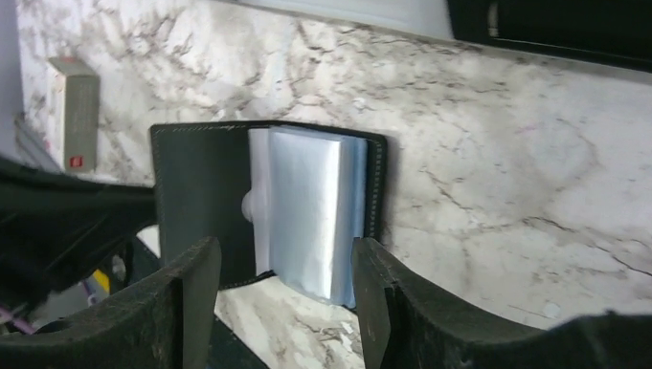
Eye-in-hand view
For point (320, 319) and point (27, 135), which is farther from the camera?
Point (27, 135).
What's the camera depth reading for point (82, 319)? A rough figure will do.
7 centimetres.
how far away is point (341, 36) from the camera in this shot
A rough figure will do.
22 centimetres.
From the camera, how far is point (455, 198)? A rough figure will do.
20 centimetres.
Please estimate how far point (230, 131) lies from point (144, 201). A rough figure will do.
8 centimetres.
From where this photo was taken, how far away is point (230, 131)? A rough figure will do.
24 centimetres.
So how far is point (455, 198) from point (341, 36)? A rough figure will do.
10 centimetres.
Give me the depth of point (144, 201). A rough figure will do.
26 centimetres.
